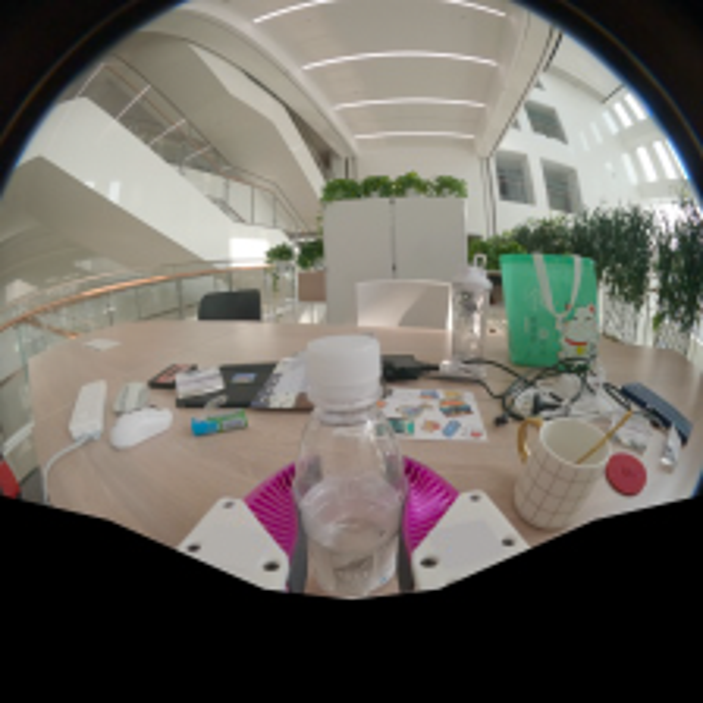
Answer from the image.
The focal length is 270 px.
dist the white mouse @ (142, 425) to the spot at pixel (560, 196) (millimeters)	8572
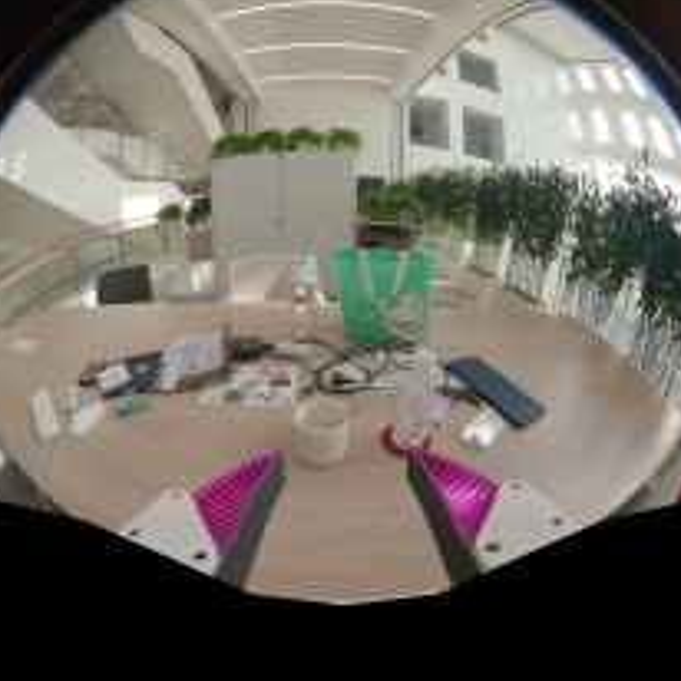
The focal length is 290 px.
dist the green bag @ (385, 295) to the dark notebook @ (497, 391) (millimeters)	372
